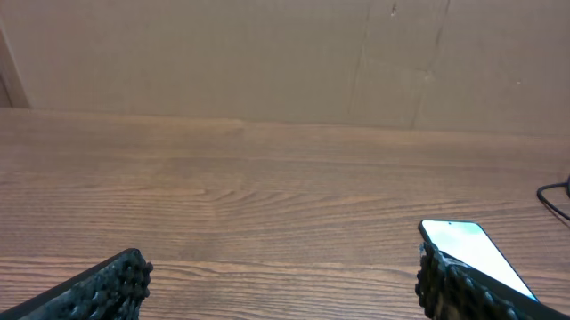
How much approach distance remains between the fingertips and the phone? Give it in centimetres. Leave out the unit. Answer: 19.2
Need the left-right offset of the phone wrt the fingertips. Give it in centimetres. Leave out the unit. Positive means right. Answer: +20.5
